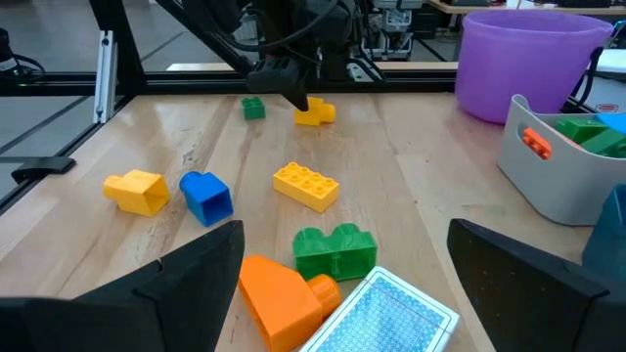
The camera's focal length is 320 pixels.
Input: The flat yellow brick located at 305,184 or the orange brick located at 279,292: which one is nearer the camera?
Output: That would be the orange brick.
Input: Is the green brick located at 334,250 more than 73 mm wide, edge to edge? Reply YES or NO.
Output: NO
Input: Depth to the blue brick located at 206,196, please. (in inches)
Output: 11.4 in from the camera.
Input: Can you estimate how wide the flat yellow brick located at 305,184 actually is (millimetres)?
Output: 36 mm or so.
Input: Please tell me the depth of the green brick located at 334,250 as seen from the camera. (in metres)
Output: Looks like 0.238 m.
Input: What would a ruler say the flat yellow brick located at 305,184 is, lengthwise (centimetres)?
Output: I make the flat yellow brick located at 305,184 about 6.8 cm.
